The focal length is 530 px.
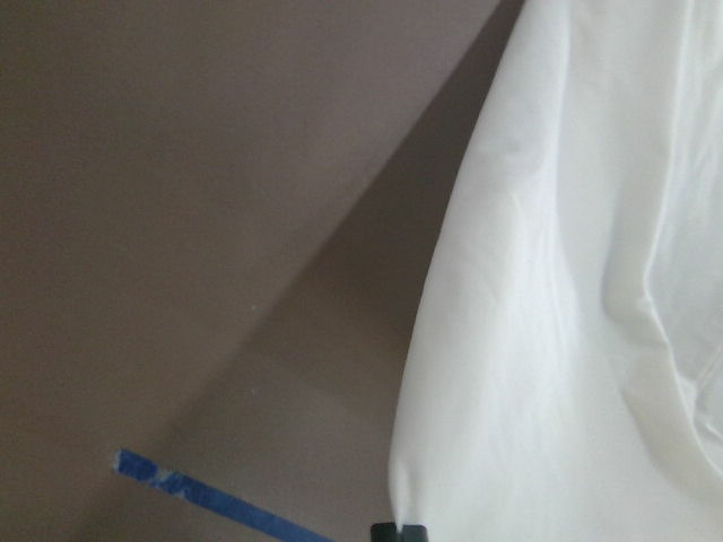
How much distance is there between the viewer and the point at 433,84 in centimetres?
26.5

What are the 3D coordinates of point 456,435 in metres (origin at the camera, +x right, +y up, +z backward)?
(0.032, -0.054, -0.175)

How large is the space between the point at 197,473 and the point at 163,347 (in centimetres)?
6.1

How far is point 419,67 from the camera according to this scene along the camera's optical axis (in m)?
0.262

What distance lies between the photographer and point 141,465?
0.229 m

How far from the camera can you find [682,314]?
34.1cm

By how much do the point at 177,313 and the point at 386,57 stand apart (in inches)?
6.11

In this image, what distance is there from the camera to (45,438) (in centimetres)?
21.4

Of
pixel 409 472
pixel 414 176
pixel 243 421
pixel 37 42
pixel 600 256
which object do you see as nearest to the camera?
pixel 409 472

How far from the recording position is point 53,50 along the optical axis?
20.2cm

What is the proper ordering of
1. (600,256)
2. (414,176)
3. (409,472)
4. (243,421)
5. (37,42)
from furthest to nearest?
(600,256), (414,176), (243,421), (37,42), (409,472)

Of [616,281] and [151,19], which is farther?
[616,281]

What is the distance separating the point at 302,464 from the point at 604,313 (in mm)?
198

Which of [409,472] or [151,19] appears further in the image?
[151,19]

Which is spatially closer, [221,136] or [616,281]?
[221,136]

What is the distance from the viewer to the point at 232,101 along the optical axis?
0.749ft

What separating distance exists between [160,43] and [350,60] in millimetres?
84

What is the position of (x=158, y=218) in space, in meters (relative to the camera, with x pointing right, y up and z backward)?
(-0.086, 0.023, -0.222)

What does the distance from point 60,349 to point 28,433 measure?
0.118ft

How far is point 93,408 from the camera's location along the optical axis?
0.219m

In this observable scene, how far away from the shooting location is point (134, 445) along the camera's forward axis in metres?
0.227

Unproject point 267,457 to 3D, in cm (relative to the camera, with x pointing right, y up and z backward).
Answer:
(-4.5, -8.7, -24.9)

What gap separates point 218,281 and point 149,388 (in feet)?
0.179
